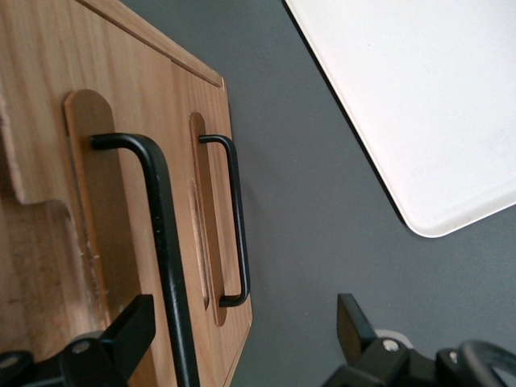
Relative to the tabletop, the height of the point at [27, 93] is 30.1 centimeters.
